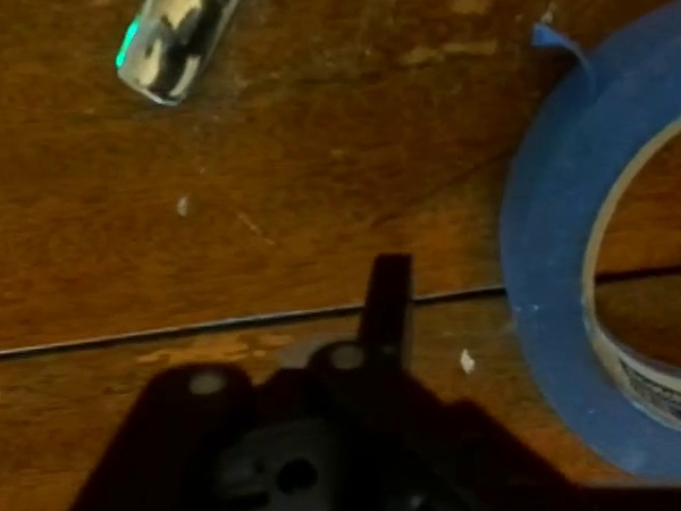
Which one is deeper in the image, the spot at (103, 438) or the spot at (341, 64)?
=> spot at (103, 438)
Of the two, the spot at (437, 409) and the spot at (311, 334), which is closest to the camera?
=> spot at (437, 409)
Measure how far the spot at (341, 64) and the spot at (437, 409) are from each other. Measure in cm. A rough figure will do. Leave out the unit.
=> 9
